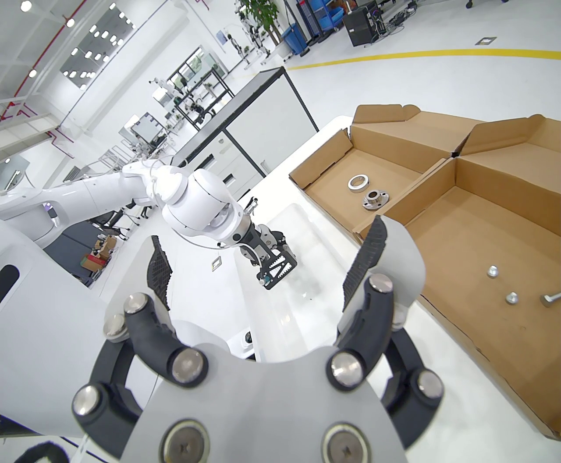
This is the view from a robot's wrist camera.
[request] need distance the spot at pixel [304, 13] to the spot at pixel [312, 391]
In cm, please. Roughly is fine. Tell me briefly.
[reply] About 596 cm apart.
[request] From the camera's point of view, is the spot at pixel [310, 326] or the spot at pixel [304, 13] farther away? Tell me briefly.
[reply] The spot at pixel [304, 13], I'd say.
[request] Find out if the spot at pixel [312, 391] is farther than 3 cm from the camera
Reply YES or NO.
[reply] YES
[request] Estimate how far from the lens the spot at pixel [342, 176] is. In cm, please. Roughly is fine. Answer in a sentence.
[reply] That's 58 cm.
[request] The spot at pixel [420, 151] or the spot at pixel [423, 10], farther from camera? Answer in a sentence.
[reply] The farther one is the spot at pixel [423, 10].
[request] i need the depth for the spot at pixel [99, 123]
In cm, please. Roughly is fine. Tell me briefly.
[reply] Roughly 488 cm.
